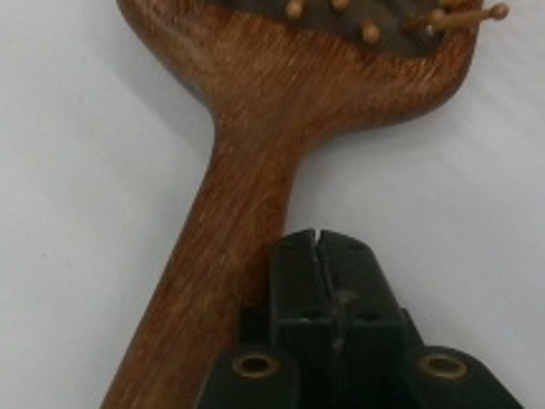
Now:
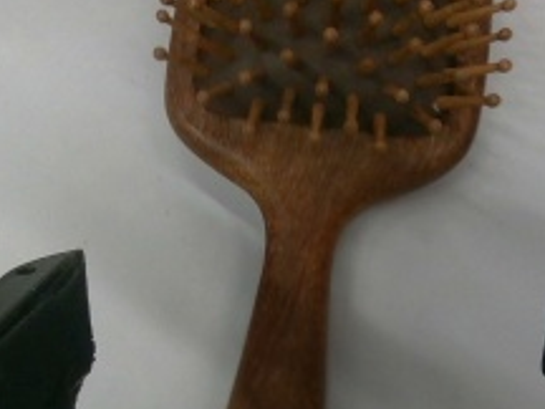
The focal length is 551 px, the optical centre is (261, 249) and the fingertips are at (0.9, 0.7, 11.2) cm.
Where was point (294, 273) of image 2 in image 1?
[246, 178]
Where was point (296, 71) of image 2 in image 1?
out of view
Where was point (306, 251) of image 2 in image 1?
[264, 156]
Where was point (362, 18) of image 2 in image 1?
out of view
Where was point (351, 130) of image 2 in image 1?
[333, 33]
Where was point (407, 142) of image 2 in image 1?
[395, 59]
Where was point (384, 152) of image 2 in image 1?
[369, 63]
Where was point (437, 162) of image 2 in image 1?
[426, 89]
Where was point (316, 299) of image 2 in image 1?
[270, 215]
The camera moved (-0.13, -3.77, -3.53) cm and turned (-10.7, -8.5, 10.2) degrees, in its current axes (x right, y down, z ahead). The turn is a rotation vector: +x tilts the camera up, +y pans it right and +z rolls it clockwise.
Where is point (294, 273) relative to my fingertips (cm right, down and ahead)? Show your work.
In image 1: (246, 178)
Lens distortion: small
Without the rotation = (246, 178) rotated by (10.7, 8.5, -10.2) degrees = (307, 66)
Disparity in y = 66 − 273 = -207 px
Pixels from centre = 66 − 249 = -183 px
Depth = (focal length × move down − pixels from centre × move ahead) / disparity = (551 × (-3.77) − (-183) × (-3.53)) / (-207) = (-2077.27 − 645.99) / (-207) = -2723.26 / (-207) = 13.2 cm
Right of the camera = (x − centre x) × depth / focal length = (294 − 261) × 13.2 / 551 = 0.8 cm
Down from the camera = (y − centre y) × depth / focal length = (273 − 249) × 13.2 / 551 = 0.6 cm
From the fingertips = (right, down, depth) − fingertips = (0.8, 0.6, 13.2) − (0.9, 0.7, 11.2) = (-0.1, -0.1, 2.0) cm
Between the fingers? no
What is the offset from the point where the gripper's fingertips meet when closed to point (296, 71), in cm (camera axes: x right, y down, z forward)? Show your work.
In image 1: out of view, so can't triangulate
Depth ≈ 13.0 cm
Right of the camera = (x − centre x) × depth / focal length = (296 − 261) × 13.0 / 551 = 0.8 cm
Down from the camera = (y − centre y) × depth / focal length = (71 − 249) × 13.0 / 551 = -4.2 cm
From the fingertips = (right, down, depth) − fingertips = (0.8, -4.2, 13.0) − (0.9, 0.7, 11.2) = (-0.1, -4.9, 1.8) cm
Between the fingers? no
